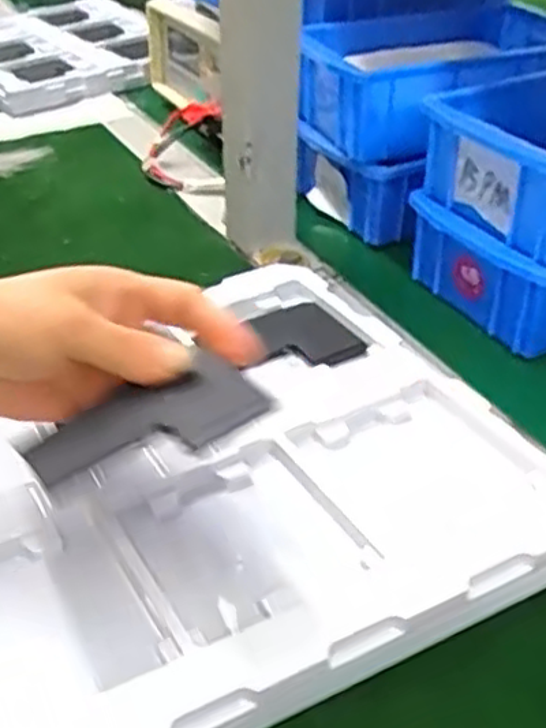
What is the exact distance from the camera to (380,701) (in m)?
0.325

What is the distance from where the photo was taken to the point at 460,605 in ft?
1.141

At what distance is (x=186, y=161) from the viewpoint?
2.525 ft

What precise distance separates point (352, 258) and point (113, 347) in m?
0.345

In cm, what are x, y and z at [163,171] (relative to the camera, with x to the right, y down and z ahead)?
(-10.0, -17.2, 75.9)

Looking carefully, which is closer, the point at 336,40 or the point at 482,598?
the point at 482,598

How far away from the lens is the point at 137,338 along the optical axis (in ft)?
1.076

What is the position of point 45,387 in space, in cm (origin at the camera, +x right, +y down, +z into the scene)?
(-9.6, 1.0, 34.2)

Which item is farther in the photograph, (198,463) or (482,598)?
(198,463)

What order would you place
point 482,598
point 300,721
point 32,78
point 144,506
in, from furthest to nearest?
point 32,78, point 144,506, point 482,598, point 300,721

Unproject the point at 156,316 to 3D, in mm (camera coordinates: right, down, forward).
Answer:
(-51, -20, 360)

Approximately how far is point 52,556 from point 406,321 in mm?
322

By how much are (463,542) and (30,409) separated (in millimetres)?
200

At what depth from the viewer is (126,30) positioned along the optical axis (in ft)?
3.350

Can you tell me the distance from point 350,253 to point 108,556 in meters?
0.360

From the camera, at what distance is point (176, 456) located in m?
0.399

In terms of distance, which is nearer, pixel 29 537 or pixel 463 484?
pixel 29 537

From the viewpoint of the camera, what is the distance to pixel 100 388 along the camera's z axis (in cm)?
34.1

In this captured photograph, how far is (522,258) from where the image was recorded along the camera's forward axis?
0.506 metres

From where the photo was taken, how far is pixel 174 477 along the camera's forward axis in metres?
0.398

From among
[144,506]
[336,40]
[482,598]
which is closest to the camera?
[482,598]

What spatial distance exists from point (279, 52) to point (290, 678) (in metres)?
0.390
